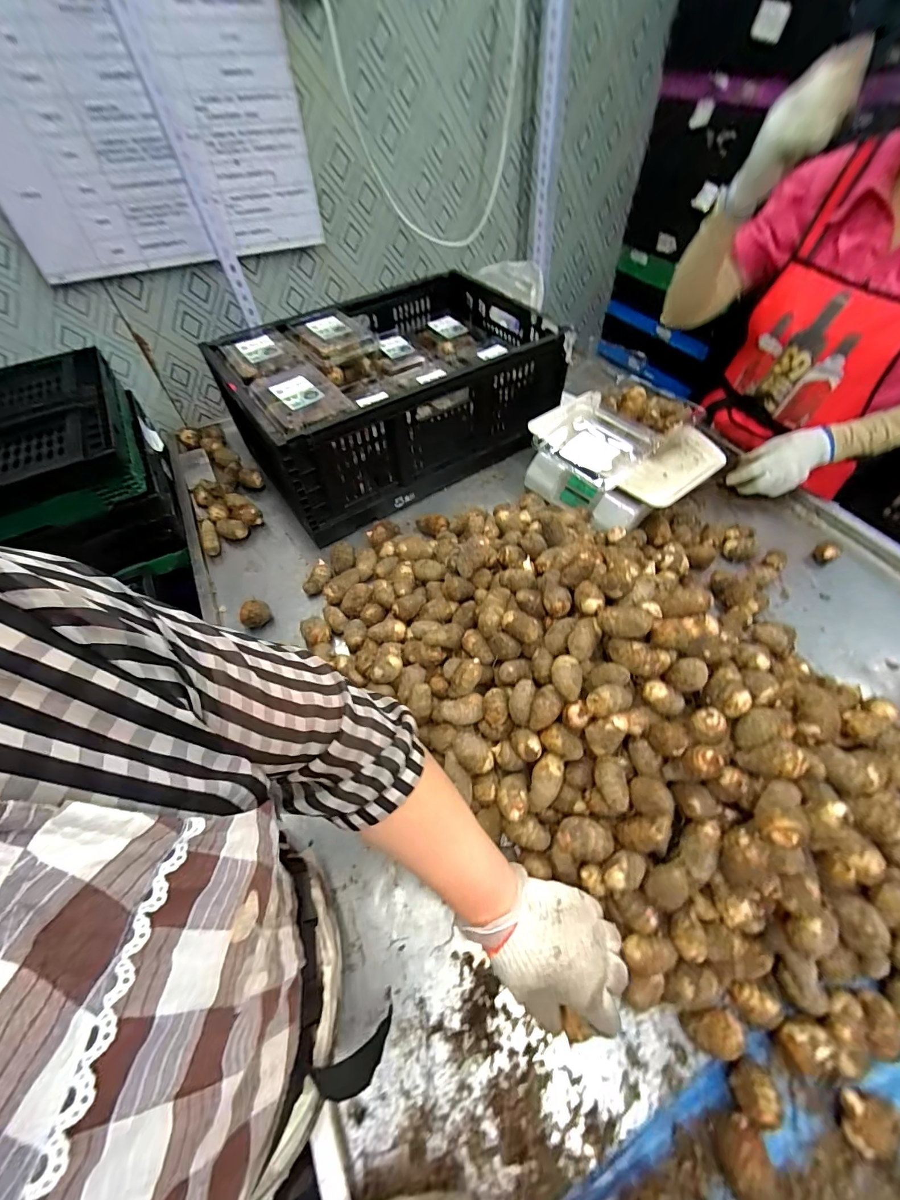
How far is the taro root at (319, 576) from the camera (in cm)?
73.1
